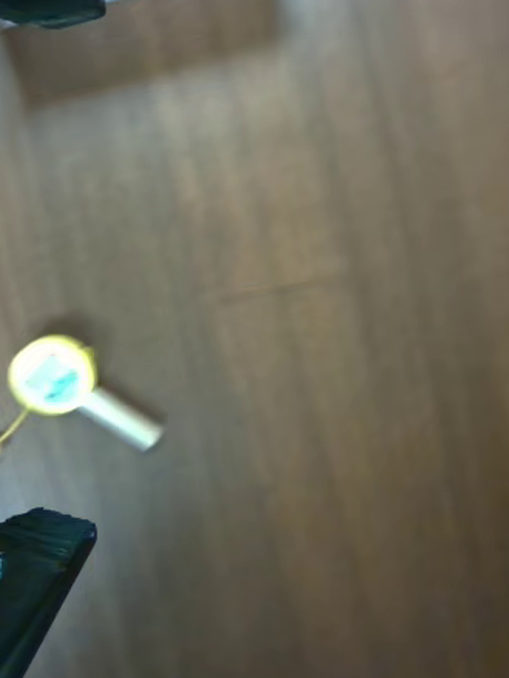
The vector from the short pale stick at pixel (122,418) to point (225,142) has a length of 0.196 metres.
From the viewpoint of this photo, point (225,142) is 0.331 metres away.
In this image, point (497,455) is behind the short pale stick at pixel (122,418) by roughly 0.067 metres.
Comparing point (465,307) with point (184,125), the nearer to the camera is point (184,125).
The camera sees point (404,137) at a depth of 0.352 metres.
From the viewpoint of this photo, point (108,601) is 0.360 metres away.
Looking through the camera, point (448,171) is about 0.361 metres away.
